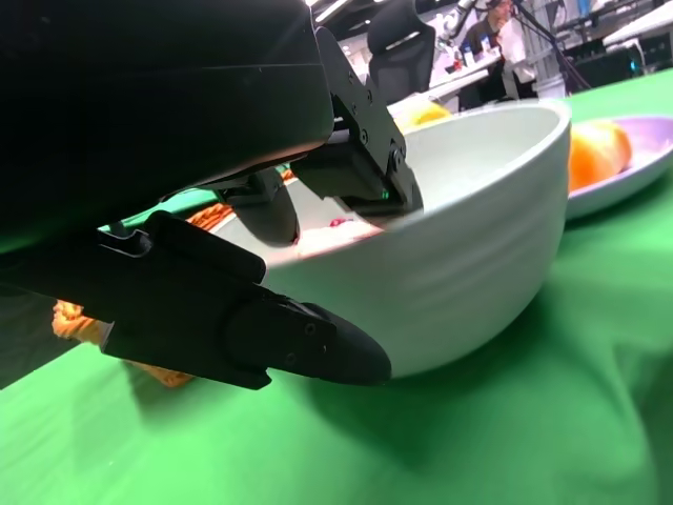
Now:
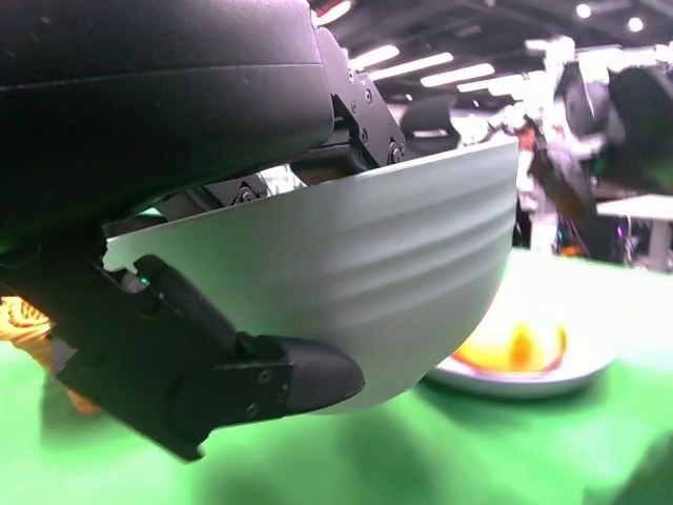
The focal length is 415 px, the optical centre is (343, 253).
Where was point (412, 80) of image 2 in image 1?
[365, 3]
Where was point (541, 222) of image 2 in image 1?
[545, 87]
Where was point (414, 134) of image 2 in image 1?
[386, 49]
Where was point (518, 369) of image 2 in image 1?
[587, 184]
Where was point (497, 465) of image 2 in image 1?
[604, 272]
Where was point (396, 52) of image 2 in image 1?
out of view
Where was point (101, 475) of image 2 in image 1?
[209, 424]
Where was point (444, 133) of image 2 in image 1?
[415, 33]
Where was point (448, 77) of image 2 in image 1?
out of view
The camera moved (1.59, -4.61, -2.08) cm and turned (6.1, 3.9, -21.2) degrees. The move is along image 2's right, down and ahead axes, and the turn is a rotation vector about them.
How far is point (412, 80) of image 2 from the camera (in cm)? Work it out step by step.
Same point in image 1: (365, 3)
Lens distortion: small
Corrected for the turn = (365, 3) rotated by (-6.1, -3.9, 21.2) degrees = (413, 78)
Shift in y = 78 - 80 = -2 px, too small to triangulate
Depth by eye: about 520.7 cm
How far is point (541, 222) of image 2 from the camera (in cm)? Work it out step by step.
Same point in image 1: (545, 87)
Lens distortion: small
Corrected for the turn = (545, 87) rotated by (-6.1, -3.9, 21.2) degrees = (542, 213)
Shift in y = 213 - 222 = -9 px, too small to triangulate
Depth by eye: about 263.1 cm
